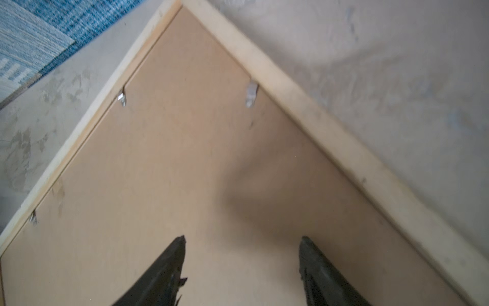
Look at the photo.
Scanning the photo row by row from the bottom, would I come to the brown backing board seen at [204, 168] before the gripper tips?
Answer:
No.
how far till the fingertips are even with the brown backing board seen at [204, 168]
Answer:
2.5 inches more.
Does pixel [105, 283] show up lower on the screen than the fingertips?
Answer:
Yes.
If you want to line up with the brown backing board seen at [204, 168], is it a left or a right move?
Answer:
left
